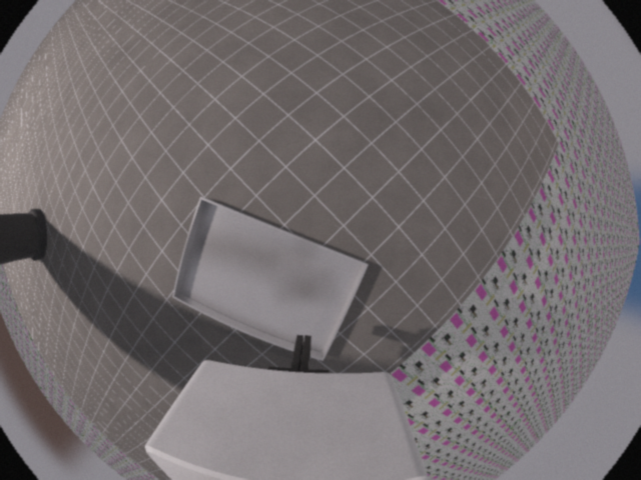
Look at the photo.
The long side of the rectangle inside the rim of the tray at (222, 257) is 15.2 cm.
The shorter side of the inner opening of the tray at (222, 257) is 9.6 cm.
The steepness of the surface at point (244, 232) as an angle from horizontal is 0°.
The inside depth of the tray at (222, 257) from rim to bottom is 1.2 cm.
